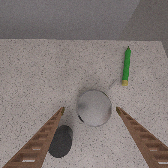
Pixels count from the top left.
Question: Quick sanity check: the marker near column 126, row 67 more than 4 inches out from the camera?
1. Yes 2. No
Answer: 1

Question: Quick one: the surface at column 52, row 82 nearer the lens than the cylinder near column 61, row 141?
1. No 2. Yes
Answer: 1

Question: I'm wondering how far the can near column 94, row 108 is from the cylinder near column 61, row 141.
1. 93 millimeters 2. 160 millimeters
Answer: 1

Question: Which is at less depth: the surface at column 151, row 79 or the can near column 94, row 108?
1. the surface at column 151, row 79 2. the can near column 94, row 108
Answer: 2

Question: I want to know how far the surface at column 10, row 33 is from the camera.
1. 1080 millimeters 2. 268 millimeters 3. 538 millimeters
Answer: 3

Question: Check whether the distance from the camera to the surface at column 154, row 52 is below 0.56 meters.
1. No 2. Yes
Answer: 2

